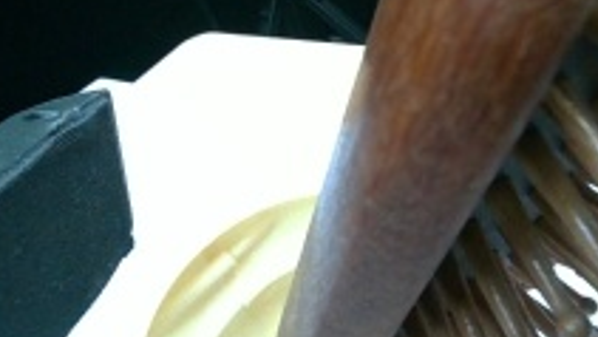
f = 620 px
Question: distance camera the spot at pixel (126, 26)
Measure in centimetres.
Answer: 125.8 cm

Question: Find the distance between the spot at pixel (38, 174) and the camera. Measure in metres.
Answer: 0.077 m

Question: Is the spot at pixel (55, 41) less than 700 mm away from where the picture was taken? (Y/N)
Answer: N

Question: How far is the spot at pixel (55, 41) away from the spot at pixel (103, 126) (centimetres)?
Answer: 119.2 cm

